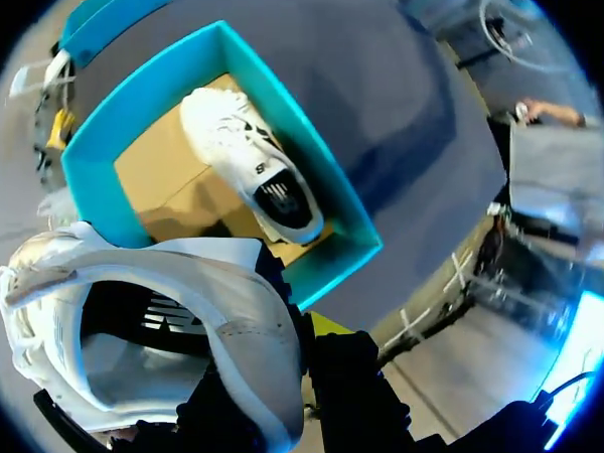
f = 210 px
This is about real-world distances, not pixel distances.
Query: How far do you reckon the spot at pixel 437,277 is from the spot at pixel 366,199?
Result: 1441 mm
Query: Relative to the camera, is the spot at pixel 376,131 farther off than the spot at pixel 244,137? (Y/N)
Result: Y
Query: When you look at this picture and think about how far things are from the camera, which would you say is nearer, the spot at pixel 437,277 or the spot at pixel 391,164?
Result: the spot at pixel 391,164
Query: Using depth, how far is the spot at pixel 448,120 from the spot at pixel 391,164?
Result: 254 mm
Query: Which is nearer to us in this shot, the spot at pixel 208,308 or the spot at pixel 366,199?
Result: the spot at pixel 208,308
Query: depth of the spot at pixel 448,120
Result: 400 mm
Query: Find the real distance, not the image one, between the spot at pixel 208,308 and the spot at pixel 376,131.
Result: 408 mm
